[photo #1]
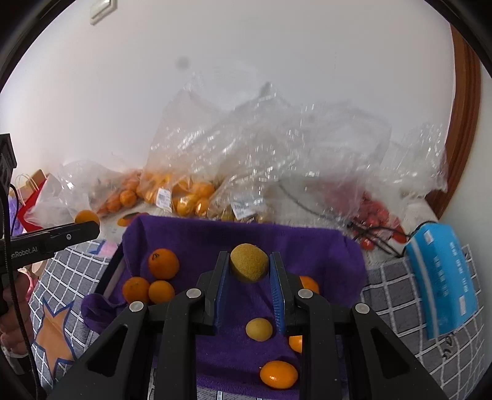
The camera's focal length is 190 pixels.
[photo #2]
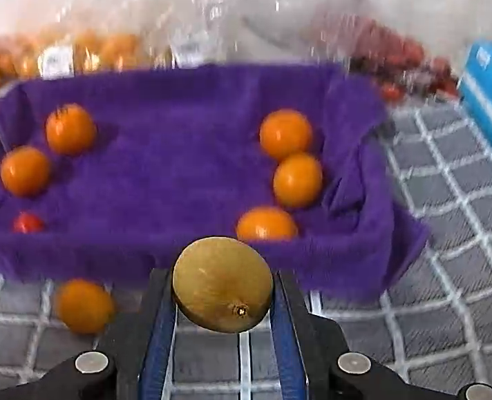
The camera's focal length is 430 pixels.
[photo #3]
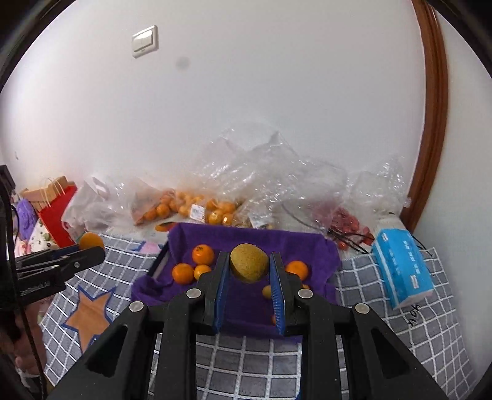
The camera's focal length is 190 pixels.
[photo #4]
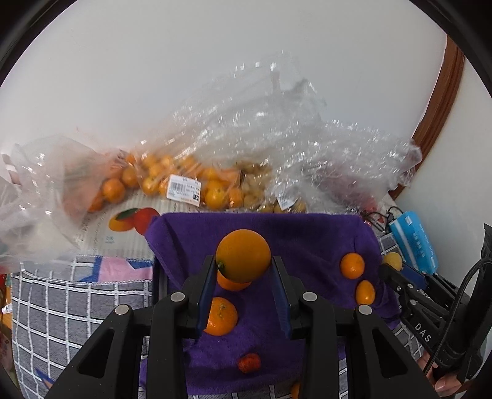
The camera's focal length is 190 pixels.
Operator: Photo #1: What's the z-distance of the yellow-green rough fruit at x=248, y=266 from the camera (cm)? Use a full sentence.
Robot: The camera is separated from the yellow-green rough fruit at x=248, y=266 by 10.7 cm.
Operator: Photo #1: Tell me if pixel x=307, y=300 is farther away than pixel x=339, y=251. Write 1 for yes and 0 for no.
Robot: 0
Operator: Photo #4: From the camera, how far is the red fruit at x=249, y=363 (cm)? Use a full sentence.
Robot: The red fruit at x=249, y=363 has a depth from the camera of 14.5 cm.
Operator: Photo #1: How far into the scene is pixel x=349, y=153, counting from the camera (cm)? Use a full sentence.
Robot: The distance from the camera to pixel x=349, y=153 comes out to 17.0 cm.
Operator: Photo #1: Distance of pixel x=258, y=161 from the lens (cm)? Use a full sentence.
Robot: Pixel x=258, y=161 lies at roughly 25.2 cm from the camera.
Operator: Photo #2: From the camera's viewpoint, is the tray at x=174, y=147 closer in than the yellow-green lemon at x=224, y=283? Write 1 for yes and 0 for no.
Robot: 0
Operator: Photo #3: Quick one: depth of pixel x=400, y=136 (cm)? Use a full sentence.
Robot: The depth of pixel x=400, y=136 is 36.7 cm.
